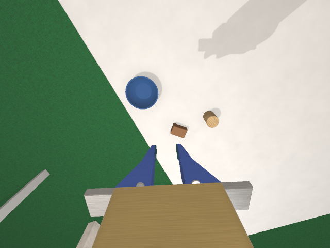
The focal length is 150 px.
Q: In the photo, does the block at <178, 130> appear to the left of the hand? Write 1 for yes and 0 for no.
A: 0
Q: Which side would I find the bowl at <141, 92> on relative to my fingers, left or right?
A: Left
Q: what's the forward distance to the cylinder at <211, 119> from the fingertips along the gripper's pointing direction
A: 25.9 centimetres
